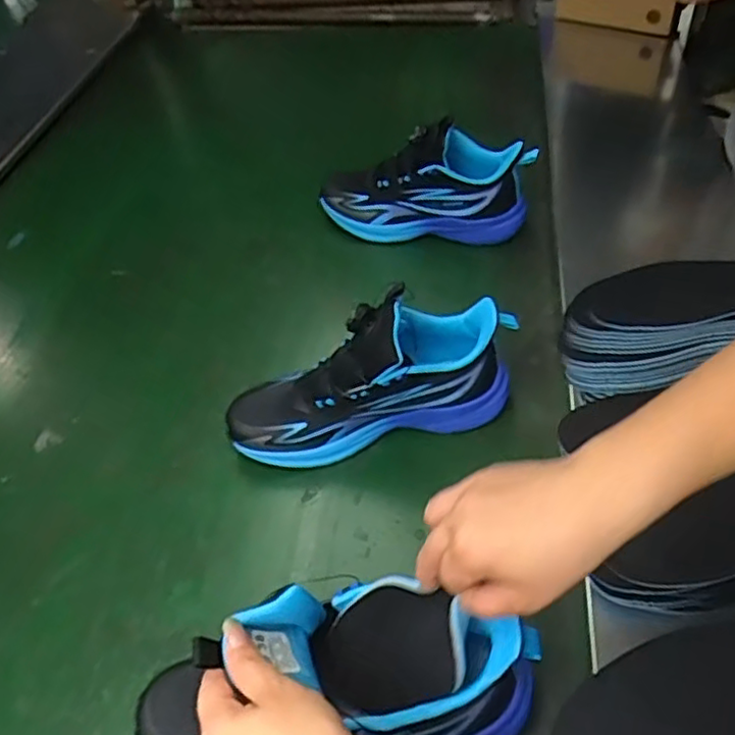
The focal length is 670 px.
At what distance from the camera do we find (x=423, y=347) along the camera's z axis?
64.6 centimetres

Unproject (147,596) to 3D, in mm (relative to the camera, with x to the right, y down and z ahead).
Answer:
(-173, 182, 567)

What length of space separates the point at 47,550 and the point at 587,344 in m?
0.488

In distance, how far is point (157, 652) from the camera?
1.765ft

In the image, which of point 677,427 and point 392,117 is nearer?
point 677,427

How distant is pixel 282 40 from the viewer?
1322 mm

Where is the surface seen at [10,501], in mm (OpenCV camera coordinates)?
(-317, 118, 647)

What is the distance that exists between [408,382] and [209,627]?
247mm

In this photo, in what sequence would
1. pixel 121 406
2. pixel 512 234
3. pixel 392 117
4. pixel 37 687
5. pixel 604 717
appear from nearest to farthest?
pixel 604 717
pixel 37 687
pixel 121 406
pixel 512 234
pixel 392 117

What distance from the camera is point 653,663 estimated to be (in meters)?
0.405

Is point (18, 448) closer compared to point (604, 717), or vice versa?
point (604, 717)

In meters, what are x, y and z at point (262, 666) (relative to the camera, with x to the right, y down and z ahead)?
(-0.054, 0.157, 0.370)

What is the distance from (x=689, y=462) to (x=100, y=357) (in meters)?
0.651

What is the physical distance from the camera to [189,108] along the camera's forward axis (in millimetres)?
1414

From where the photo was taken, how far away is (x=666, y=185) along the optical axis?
120.2 centimetres

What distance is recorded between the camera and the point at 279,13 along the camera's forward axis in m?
1.300

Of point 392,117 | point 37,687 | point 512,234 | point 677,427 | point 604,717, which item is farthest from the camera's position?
point 392,117

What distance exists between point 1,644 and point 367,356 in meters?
0.359

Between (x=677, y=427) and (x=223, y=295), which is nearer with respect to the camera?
(x=677, y=427)

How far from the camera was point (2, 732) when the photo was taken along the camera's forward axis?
20.47 inches

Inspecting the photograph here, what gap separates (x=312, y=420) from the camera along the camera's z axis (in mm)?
598

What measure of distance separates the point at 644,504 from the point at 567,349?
26.5 cm

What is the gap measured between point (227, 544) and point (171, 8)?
1200 mm
